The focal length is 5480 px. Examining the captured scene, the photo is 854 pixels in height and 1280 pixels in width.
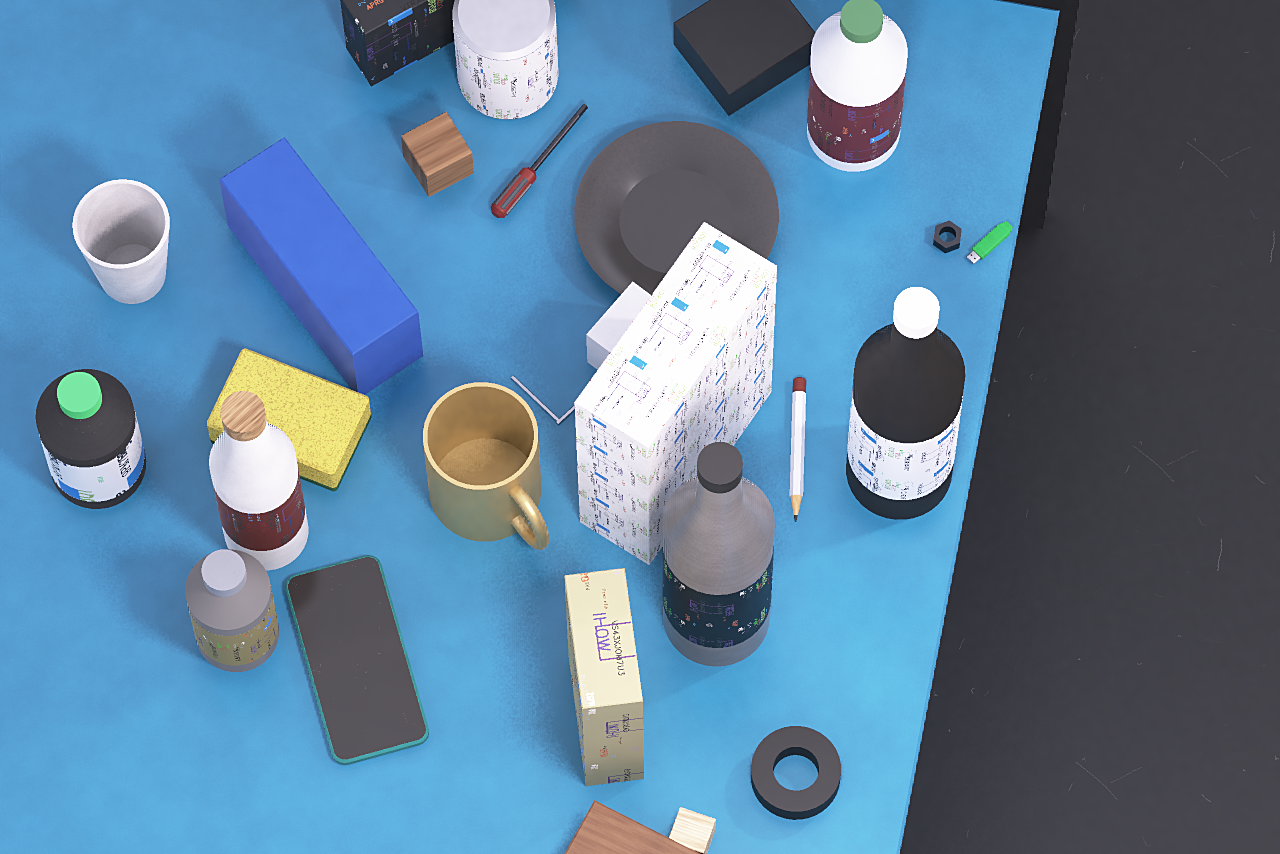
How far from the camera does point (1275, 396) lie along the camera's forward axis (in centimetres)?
464.6

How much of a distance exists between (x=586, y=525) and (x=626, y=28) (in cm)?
39.3

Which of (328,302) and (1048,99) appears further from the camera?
(1048,99)

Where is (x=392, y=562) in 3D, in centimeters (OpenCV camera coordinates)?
(-17.6, 9.6, 388.7)

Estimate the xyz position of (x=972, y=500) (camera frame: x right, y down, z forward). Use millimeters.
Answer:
(280, 62, 4613)

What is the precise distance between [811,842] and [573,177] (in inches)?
20.99

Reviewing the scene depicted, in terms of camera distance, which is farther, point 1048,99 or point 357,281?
point 1048,99

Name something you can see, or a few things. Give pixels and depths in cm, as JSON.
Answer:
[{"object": "sponge", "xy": [301, 414], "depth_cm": 388.9}, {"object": "pencil", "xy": [797, 443], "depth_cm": 390.8}]

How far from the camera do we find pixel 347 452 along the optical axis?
3.891 metres

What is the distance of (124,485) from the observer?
3881mm

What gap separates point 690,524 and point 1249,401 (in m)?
1.099

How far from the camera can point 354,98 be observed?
401.9 cm

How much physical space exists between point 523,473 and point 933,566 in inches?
12.09

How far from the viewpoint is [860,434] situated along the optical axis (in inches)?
149.14

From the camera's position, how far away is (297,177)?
3.903m

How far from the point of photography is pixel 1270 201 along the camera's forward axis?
4.712 m

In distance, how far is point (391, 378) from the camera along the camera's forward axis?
3938 mm
